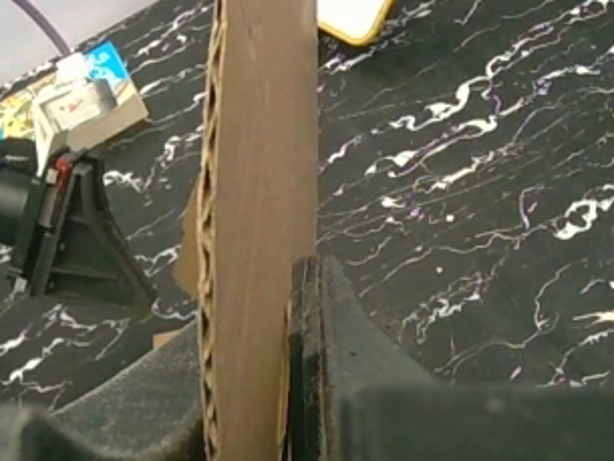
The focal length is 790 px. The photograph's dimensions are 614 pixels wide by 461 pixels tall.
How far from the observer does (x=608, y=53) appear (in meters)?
0.682

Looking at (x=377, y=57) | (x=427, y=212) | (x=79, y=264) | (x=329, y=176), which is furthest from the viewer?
(x=377, y=57)

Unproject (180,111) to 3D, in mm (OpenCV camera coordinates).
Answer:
(-130, -123, 813)

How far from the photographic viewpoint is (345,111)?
0.739 m

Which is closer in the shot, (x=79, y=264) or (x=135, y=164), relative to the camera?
(x=79, y=264)

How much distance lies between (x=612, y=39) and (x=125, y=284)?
0.469 metres

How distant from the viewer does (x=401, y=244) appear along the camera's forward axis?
63.0 cm

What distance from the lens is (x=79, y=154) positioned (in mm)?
565

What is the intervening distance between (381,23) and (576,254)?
343 mm

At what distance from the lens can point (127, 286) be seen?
590 mm

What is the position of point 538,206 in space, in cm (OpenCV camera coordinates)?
(18.0, -1.9, 61.1)

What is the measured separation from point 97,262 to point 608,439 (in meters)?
0.572

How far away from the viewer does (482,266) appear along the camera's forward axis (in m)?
0.594

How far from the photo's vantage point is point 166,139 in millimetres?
793

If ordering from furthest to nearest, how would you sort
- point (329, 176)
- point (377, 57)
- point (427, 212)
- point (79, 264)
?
1. point (377, 57)
2. point (329, 176)
3. point (427, 212)
4. point (79, 264)

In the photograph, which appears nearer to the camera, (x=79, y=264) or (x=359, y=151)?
(x=79, y=264)

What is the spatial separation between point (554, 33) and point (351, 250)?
0.946 feet

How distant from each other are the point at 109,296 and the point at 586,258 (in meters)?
0.351

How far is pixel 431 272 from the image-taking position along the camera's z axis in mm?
606

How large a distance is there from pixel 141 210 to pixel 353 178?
0.670 ft

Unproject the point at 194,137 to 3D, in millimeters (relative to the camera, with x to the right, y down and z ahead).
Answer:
(-111, -92, 783)

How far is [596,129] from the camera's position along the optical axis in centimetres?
63.7
